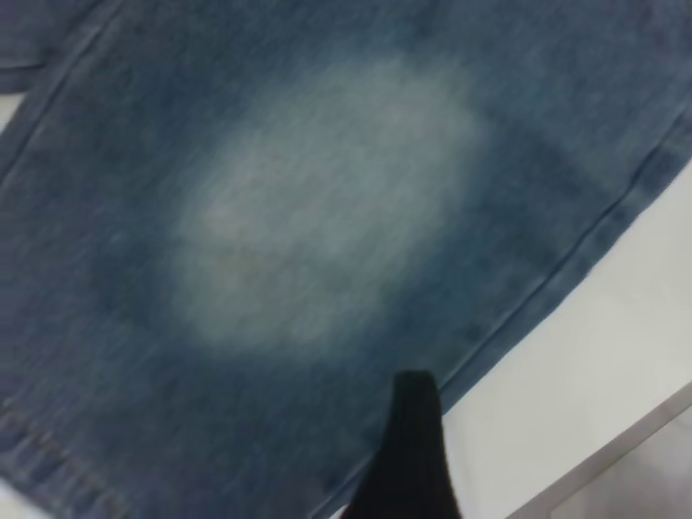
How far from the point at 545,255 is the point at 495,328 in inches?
1.54

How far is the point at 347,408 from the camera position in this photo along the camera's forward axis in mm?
264

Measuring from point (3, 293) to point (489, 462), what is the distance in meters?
0.20

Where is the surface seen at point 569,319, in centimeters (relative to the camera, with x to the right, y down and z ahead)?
(9.7, 2.4, 29.9)

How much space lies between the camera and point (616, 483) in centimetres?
29.9

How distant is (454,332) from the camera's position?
0.28 meters

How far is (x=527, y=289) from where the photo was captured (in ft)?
0.95

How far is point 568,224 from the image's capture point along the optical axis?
294 millimetres

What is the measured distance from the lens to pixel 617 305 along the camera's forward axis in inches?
11.99

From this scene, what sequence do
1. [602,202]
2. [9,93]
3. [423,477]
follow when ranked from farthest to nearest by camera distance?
[602,202] > [9,93] > [423,477]

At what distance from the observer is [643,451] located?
303 mm

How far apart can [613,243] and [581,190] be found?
3.0 centimetres

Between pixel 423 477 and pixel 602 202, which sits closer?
pixel 423 477

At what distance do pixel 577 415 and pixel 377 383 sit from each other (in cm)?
9.7

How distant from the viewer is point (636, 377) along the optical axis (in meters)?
0.30

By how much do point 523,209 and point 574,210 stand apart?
2.6 centimetres

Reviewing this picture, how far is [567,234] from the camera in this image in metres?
0.29

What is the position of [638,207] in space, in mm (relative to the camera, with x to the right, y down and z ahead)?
(129, -27, 304)

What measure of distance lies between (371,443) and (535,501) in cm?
8.3

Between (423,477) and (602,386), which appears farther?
(602,386)

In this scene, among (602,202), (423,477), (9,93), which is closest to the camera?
(423,477)

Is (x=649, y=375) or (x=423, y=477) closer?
(x=423, y=477)

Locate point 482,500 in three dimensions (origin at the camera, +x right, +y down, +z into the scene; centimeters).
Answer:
(5.5, 10.0, 28.6)
